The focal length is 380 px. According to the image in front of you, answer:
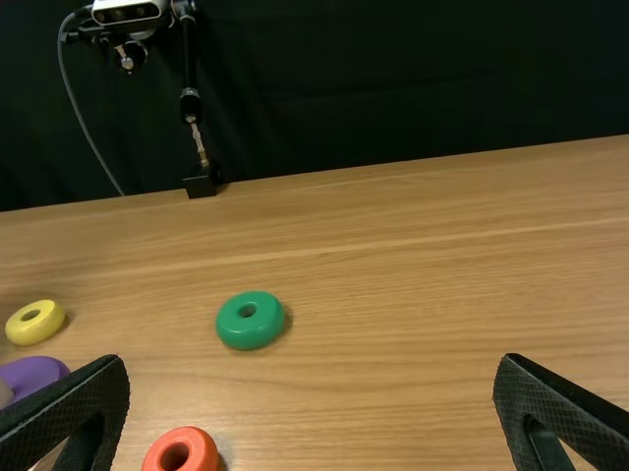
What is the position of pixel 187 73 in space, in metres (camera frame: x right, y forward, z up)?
(-0.191, 0.599, 0.260)

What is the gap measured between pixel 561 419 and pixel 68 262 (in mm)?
548

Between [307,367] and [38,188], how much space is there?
766 millimetres

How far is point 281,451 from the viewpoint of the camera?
0.23 m

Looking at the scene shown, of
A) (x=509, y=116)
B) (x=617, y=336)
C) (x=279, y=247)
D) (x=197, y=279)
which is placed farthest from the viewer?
(x=509, y=116)

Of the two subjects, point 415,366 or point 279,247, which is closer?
point 415,366

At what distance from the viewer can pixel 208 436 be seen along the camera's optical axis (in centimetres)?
23.4

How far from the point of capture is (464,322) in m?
0.30

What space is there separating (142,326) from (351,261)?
21.3 cm

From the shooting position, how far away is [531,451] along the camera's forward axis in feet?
0.26

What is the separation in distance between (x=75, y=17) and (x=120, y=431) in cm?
54.0

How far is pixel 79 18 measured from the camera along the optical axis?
0.46 metres

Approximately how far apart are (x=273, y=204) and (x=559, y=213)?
347mm

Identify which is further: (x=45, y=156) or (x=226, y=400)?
(x=45, y=156)

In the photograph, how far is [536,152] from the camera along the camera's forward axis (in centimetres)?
55.5

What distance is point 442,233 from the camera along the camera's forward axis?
0.41 m

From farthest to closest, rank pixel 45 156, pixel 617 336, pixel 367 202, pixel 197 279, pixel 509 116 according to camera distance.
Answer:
pixel 45 156
pixel 509 116
pixel 367 202
pixel 197 279
pixel 617 336

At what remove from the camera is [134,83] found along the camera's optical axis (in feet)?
2.16

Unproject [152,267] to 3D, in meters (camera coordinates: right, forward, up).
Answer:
(-0.181, 0.444, -0.035)

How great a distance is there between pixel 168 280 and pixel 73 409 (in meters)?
0.36

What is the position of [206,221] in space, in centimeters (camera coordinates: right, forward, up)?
(-13.9, 52.5, 2.2)

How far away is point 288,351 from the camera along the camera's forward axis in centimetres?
30.3
